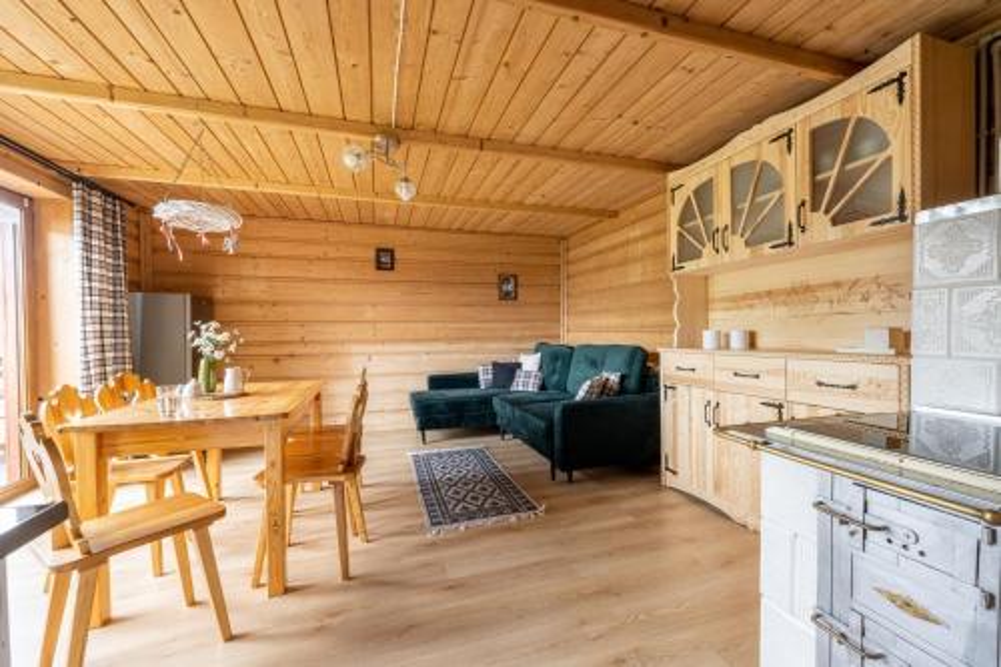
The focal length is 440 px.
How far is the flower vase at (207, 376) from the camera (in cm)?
254.7
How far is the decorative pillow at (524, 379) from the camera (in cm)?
478.1
